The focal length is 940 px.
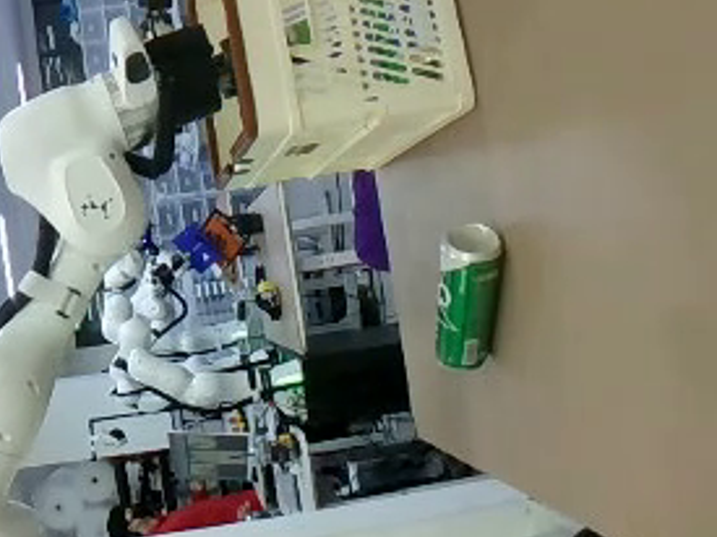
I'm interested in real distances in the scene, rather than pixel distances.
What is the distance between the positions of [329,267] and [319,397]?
1038 mm

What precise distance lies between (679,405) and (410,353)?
617 millimetres

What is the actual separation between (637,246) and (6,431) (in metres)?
0.63

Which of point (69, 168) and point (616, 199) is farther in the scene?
point (69, 168)

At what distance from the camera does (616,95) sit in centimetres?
58.4

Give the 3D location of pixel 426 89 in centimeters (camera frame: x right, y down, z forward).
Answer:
(6.2, -15.5, 81.3)

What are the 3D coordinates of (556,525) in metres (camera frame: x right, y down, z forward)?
(0.256, 0.316, 1.138)

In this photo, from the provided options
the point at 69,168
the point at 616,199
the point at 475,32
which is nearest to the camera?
the point at 616,199

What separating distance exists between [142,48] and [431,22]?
0.28 m

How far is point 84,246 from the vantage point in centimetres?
89.5

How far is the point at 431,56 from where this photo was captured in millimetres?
815

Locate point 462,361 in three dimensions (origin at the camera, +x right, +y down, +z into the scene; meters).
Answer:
(0.099, 0.085, 0.874)

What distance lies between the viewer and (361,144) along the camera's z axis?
952mm

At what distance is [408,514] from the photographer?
182.9cm

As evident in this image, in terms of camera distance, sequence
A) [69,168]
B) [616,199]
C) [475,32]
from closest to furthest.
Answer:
[616,199] → [475,32] → [69,168]

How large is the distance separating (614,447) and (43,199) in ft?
1.90

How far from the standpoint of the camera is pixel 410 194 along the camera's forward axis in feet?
3.47

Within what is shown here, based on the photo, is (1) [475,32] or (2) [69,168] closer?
(1) [475,32]

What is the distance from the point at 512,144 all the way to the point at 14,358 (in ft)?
1.73

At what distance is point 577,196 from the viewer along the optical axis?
0.67 metres

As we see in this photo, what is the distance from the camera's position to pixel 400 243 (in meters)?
1.13

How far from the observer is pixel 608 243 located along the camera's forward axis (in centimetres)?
62.4
